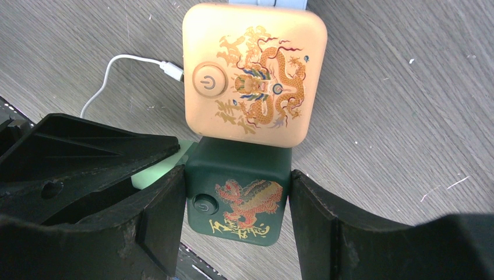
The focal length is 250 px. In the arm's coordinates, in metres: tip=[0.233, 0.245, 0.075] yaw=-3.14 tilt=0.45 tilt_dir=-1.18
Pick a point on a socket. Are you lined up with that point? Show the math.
Socket: at (244, 169)
Going straight down, the gripper lands at: (238, 173)
Error right in the image ≈ 0.006 m
Error up in the image ≈ 0.015 m
Image right, in the arm's axes = (cos(yaw), sin(yaw)) = (cos(-3.14), sin(-3.14)) = (-1.000, -0.002)
Image up, in the arm's axes = (-sin(yaw), cos(yaw)) = (0.002, -1.000)
Move = error right × image right + error up × image up = 0.006 × (-1.000, -0.002) + 0.015 × (0.002, -1.000) = (-0.006, -0.015) m
Target = tip + move = (0.233, 0.245) + (-0.006, -0.015) = (0.227, 0.230) m
Distance to move = √((-0.006)² + (-0.015)²) = 0.016 m
Lined up (within 0.02 m)? 0.016 < 0.02, so yes
